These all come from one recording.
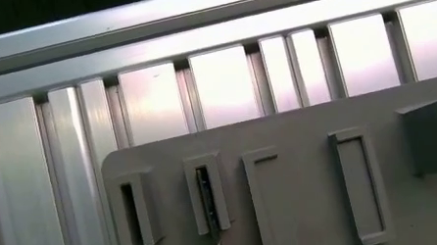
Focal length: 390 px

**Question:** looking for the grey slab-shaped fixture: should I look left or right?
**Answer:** right

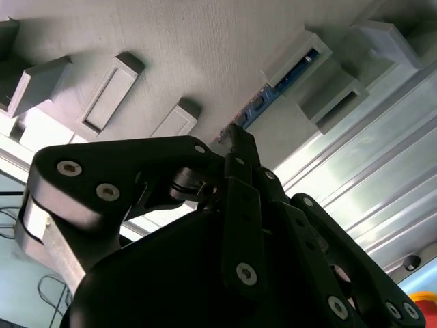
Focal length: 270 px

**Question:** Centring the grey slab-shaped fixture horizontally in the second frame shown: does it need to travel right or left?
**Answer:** right

